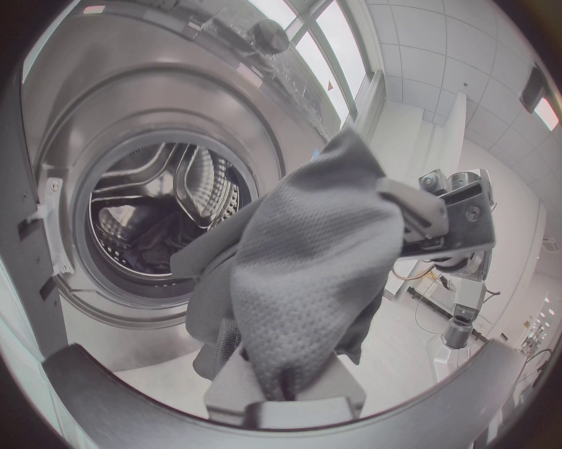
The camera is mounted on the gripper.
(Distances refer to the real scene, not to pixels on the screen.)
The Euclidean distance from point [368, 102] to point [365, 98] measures 10.2 centimeters.
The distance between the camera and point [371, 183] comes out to 8.0 centimeters.
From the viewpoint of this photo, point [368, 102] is 154.5 centimeters away.
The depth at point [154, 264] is 28.9 centimeters.
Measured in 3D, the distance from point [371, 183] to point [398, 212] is 2.3 centimeters.
